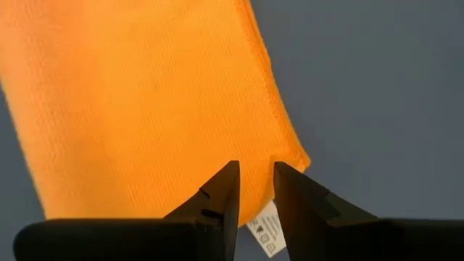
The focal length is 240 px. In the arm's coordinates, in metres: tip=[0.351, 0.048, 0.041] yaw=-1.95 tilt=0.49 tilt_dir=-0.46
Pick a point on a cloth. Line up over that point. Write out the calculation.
Cloth: pixel (143, 101)
Going straight down, the gripper lands at: (247, 168)
Gap right in the picture ≈ -0.063 m
Gap up in the picture ≈ 0.040 m
Picture right, in the arm's axes = (cos(yaw), sin(yaw)) = (cos(-1.95), sin(-1.95)) = (-0.370, -0.929)
Picture up, in the arm's axes = (-sin(yaw), cos(yaw)) = (0.929, -0.370)
Move = gap right × picture right + gap up × picture up = -0.063 × (-0.370, -0.929) + 0.040 × (0.929, -0.370) = (0.060, 0.044) m
New position = tip + move = (0.351, 0.048) + (0.060, 0.044) = (0.411, 0.092) m
Length of the move = √(0.060² + 0.044²) = 0.074 m
Lined up before moving (within 0.02 m)? 0.074 ≥ 0.02, so no
